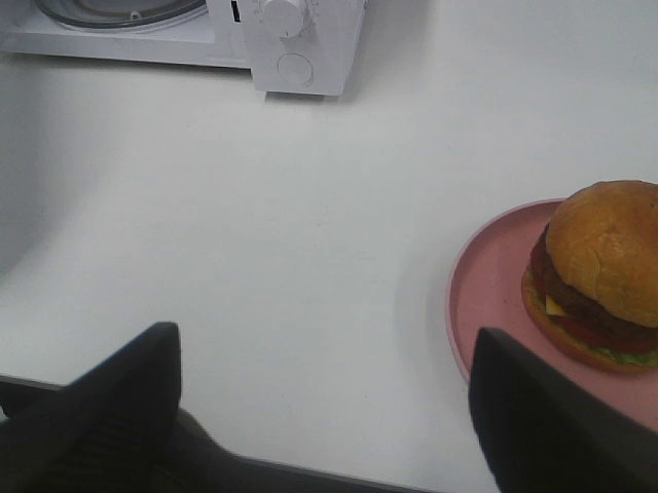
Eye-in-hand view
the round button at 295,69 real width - 34 mm
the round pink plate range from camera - 390 mm
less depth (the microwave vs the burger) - The burger
